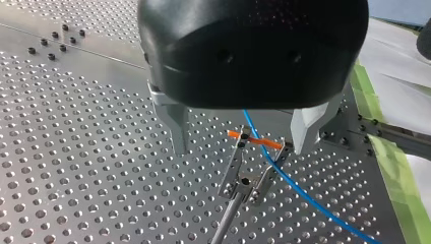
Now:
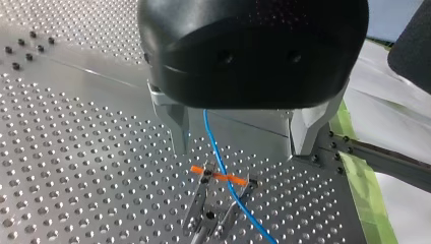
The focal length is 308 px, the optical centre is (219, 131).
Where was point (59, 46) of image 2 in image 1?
[90, 37]
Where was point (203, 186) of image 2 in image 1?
[240, 151]
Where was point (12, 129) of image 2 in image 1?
[52, 114]
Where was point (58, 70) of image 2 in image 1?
[90, 60]
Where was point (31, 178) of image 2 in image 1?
[71, 158]
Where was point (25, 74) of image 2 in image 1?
[60, 64]
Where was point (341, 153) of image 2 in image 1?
[370, 135]
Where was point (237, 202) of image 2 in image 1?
[272, 166]
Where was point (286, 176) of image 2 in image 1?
[314, 158]
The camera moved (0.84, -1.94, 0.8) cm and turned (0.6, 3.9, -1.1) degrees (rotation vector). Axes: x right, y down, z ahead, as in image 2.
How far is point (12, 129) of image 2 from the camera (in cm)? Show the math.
Same point in image 1: (52, 114)
Lens distortion: small
With the camera's turn undone = (52, 114) rotated by (-0.6, -3.9, 1.1) degrees = (24, 113)
Parallax in y = 113 - 129 = -16 px
Pixels from centre = 113 - 131 = -18 px
Depth = (focal length * move down - pixels from centre * move ahead) / parallax = (308 * (-1.94) - (-18) * 0.8) / (-16) = (-597.52 - (-14.4)) / (-16) = -583.12 / (-16) = 36.4 cm
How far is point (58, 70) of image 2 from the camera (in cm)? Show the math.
Same point in image 1: (90, 60)
Lens distortion: small
With the camera's turn undone = (90, 60) rotated by (-0.6, -3.9, 1.1) degrees = (66, 58)
Parallax in y = 58 - 70 = -12 px
Pixels from centre = 58 - 131 = -73 px
Depth = (focal length * move down - pixels from centre * move ahead) / parallax = (308 * (-1.94) - (-73) * 0.8) / (-12) = (-597.52 - (-58.4)) / (-12) = -539.12 / (-12) = 44.9 cm
